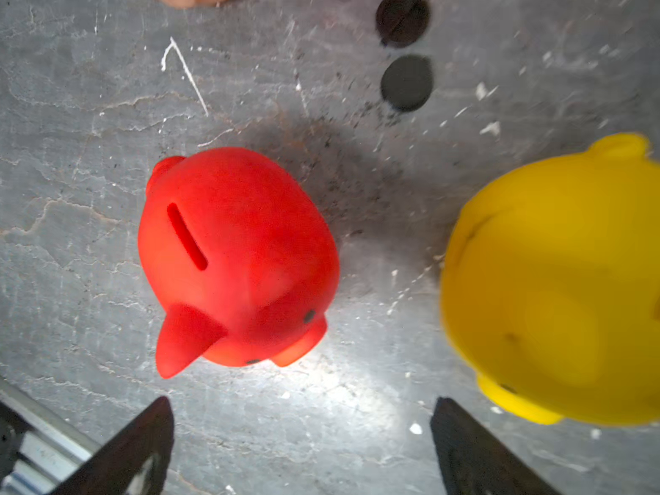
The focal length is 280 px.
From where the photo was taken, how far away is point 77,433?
243mm

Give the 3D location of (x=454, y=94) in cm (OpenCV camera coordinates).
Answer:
(8.5, -9.9, 20.5)

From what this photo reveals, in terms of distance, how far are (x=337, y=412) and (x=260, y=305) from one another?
0.459 ft

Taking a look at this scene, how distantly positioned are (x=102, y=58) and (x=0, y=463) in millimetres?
361

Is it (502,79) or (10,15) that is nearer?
(502,79)

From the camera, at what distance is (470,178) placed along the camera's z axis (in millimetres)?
205

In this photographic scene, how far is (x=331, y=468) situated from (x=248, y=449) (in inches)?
2.67

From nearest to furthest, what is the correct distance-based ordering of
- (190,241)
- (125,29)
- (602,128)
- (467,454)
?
(467,454), (190,241), (602,128), (125,29)

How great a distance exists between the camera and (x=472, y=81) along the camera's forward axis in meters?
0.204

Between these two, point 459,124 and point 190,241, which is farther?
point 459,124

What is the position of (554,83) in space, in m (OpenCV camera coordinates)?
(0.146, -0.100, 0.199)

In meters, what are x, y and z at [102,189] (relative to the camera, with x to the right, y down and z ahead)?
(-0.200, -0.047, 0.234)

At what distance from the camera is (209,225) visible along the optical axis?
0.120 meters

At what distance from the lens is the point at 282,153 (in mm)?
217

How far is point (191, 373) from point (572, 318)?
0.248 meters

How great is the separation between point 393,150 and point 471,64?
0.073 metres

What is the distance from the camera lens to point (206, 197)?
12.3 centimetres

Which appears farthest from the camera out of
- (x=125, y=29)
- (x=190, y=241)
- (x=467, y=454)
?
(x=125, y=29)

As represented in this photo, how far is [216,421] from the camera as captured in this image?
0.750ft

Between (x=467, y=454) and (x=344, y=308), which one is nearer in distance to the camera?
(x=467, y=454)

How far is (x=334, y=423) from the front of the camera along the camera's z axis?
219 mm

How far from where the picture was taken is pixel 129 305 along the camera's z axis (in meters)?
0.234

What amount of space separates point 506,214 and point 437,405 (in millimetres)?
88
